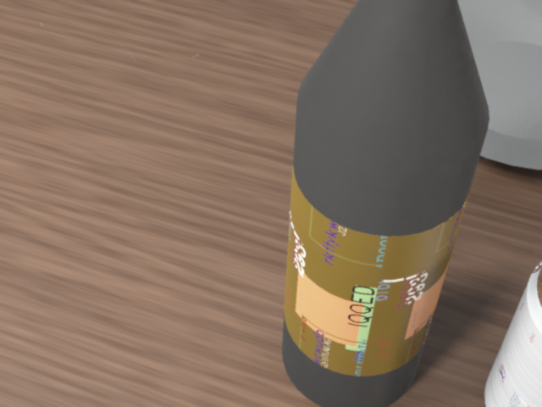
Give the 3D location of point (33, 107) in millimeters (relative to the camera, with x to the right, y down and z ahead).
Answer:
(-167, -67, 607)

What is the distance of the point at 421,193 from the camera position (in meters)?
0.327

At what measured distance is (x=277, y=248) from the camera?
1.738 ft

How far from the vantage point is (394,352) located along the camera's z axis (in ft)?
1.366

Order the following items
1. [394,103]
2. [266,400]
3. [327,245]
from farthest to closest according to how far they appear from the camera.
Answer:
1. [266,400]
2. [327,245]
3. [394,103]

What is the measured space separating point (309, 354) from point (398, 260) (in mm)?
97

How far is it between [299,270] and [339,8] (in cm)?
35.2

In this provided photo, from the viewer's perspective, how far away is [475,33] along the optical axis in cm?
66.1

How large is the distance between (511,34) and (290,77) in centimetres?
17.6

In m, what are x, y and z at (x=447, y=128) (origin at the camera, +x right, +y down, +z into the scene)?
(0.064, -0.027, 0.314)

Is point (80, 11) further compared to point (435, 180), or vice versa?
point (80, 11)

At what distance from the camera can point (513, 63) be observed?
645 mm

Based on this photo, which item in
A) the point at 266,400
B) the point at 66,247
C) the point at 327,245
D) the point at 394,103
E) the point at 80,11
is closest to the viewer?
the point at 394,103

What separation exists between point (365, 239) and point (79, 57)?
1.206 feet

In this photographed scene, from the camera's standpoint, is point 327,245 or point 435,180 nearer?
point 435,180

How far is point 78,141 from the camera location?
587 millimetres

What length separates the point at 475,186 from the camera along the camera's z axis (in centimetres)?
56.8

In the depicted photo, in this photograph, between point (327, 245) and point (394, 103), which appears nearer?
point (394, 103)

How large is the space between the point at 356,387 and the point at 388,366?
23 millimetres

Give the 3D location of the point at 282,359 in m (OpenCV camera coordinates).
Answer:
(0.006, 0.086, 0.479)

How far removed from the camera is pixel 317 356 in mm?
428

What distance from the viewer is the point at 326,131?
12.73 inches

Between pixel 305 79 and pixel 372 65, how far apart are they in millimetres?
45
